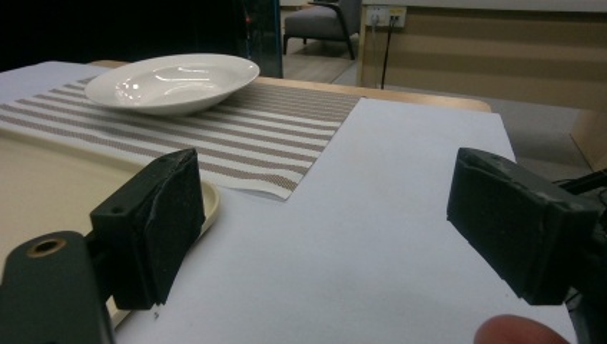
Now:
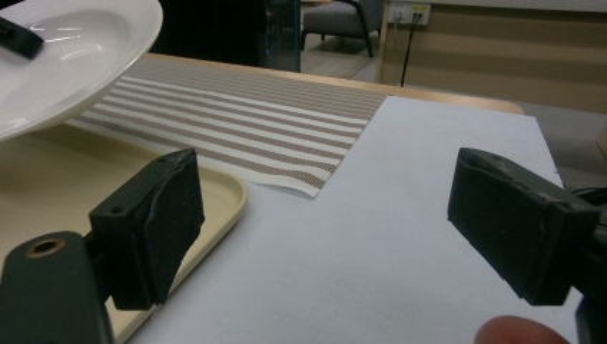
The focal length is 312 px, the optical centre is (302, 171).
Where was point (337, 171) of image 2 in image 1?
[309, 173]
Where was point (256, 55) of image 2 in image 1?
hidden
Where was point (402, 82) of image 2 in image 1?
[383, 83]
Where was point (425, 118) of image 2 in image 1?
[396, 118]
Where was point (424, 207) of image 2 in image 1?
[391, 204]
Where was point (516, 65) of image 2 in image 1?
[490, 63]
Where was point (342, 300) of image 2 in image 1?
[310, 296]
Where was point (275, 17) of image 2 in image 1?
[255, 23]
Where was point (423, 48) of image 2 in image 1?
[401, 49]
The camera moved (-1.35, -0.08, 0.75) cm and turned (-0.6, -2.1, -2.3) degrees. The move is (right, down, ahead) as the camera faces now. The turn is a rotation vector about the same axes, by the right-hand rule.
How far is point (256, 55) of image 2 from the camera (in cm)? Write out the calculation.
In image 1: hidden, so can't triangulate
Estimated depth ≈ 162.4 cm
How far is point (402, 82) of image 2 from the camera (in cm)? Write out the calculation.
In image 1: (383, 83)
Lens distortion: small
Without the rotation = (383, 83) rotated by (0.6, 2.1, 2.3) degrees = (399, 82)
Disparity in x = 399 − 402 = -3 px, too small to triangulate
Estimated depth ≈ 150.0 cm
